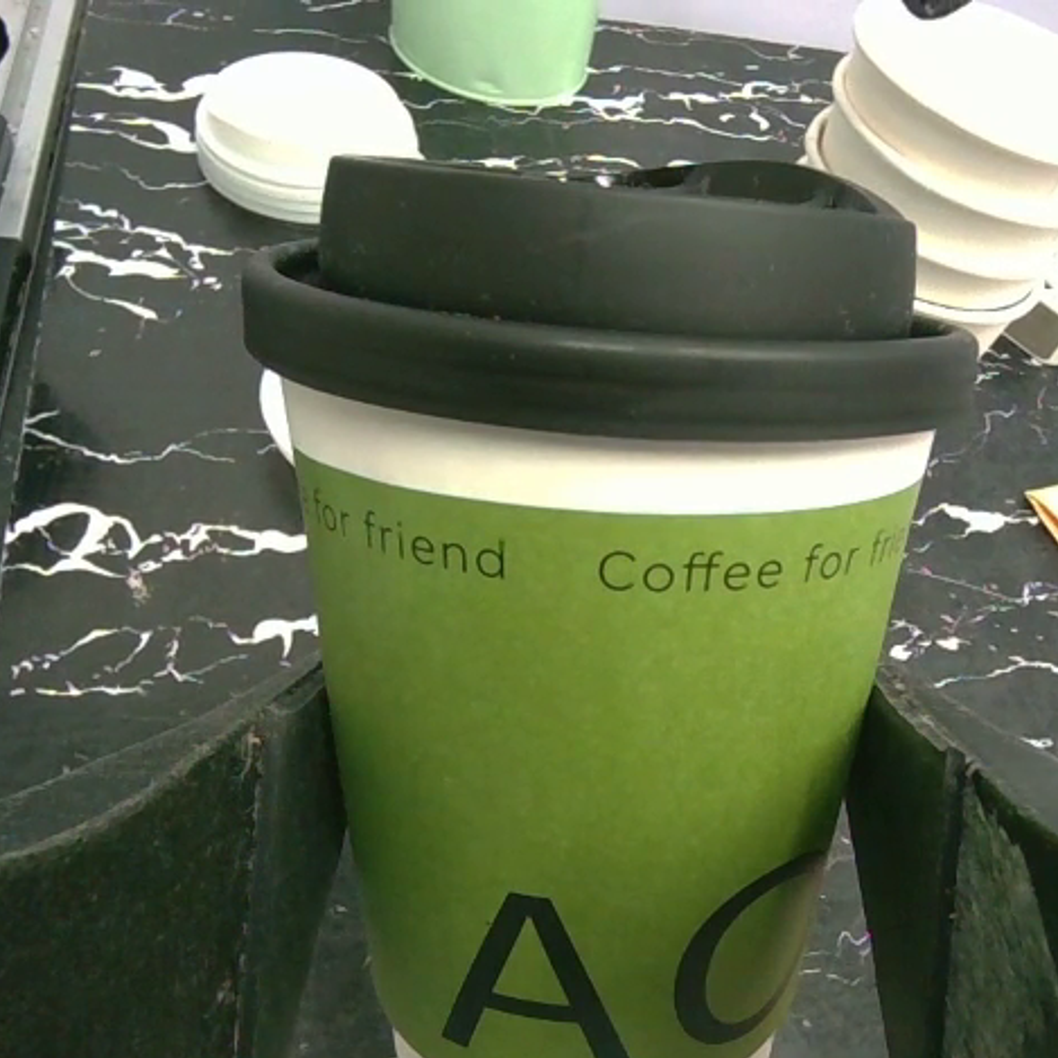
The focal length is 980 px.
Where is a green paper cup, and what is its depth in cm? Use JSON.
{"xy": [497, 50], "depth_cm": 48.0}
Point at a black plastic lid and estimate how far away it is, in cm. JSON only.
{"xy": [723, 249], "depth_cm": 8.9}
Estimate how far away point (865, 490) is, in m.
0.099
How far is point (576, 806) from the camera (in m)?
0.104
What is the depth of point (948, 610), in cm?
36.6
